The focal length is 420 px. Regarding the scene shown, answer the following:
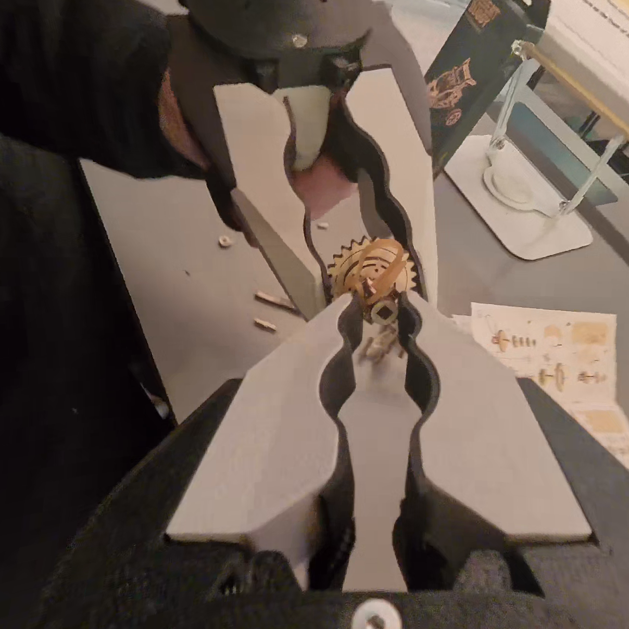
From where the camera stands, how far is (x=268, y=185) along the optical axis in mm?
160

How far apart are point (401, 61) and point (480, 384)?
15.2 centimetres

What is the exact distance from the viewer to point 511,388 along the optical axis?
8.5 centimetres

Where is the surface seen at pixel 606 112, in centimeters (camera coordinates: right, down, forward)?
(28.6, -19.6, 37.8)

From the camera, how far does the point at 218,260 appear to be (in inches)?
15.02

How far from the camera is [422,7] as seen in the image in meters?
0.595

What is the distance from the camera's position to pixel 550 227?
0.513m

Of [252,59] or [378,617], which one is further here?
[252,59]

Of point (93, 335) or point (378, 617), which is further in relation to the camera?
point (93, 335)

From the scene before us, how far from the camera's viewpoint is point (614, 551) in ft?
0.174

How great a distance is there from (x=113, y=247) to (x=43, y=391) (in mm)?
130

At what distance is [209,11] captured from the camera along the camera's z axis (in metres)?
0.171

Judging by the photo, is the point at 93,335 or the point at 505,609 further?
the point at 93,335

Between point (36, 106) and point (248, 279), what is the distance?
6.61 inches

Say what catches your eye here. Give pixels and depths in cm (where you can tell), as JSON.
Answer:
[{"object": "document stand", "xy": [530, 211], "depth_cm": 52.4}, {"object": "band", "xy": [390, 270]}, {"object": "black box", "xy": [481, 64], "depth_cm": 42.2}, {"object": "gear", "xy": [352, 267], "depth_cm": 14.9}]

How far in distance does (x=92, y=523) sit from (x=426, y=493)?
53mm

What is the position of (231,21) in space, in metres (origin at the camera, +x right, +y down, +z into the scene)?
(-0.028, -0.108, 0.170)

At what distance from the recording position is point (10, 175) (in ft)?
1.251
